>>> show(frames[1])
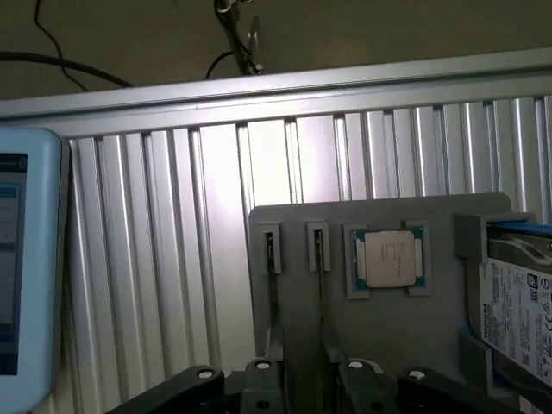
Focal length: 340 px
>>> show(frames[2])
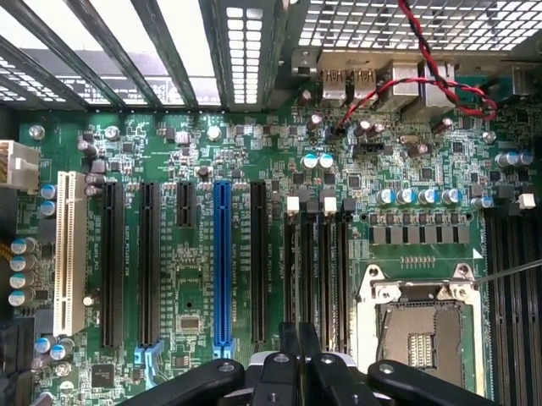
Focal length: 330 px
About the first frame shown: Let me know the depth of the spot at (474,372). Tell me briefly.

The camera is 246 millimeters from the spot at (474,372).

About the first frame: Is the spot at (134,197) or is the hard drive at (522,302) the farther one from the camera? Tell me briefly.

The farther one is the spot at (134,197).

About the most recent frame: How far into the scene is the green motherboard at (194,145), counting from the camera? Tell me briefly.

I'd estimate 196 millimeters.

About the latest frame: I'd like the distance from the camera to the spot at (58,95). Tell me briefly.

Close to 171 millimeters.

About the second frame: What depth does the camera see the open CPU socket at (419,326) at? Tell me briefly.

I'd say 196 millimeters.

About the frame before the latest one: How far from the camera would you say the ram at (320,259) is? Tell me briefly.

Close to 242 millimeters.

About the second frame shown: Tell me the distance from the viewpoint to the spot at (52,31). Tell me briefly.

Around 117 millimeters.

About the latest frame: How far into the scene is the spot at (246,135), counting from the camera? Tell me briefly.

It's 198 millimeters away.

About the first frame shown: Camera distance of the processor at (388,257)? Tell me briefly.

Roughly 254 millimeters from the viewpoint.

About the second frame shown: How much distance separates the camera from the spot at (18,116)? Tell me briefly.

188 millimeters, roughly.

